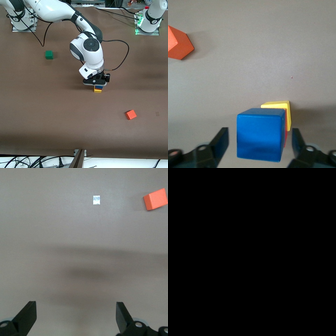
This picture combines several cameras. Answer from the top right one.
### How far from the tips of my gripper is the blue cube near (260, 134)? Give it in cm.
2.5 centimetres

